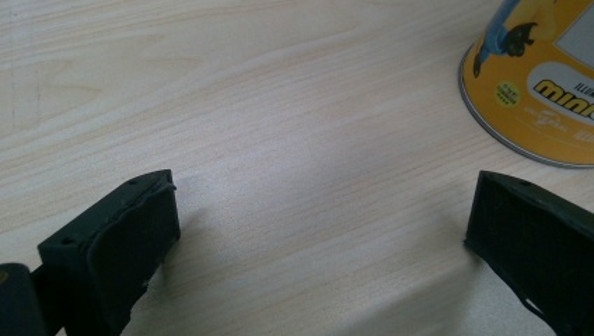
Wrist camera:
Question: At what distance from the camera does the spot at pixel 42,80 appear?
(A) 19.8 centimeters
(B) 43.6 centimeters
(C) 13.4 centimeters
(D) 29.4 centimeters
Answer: C

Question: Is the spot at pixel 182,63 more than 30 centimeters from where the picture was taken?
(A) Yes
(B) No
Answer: B

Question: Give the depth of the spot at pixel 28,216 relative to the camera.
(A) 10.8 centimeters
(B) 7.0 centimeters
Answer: A

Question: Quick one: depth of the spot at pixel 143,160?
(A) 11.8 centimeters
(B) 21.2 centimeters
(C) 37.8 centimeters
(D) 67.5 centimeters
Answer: A

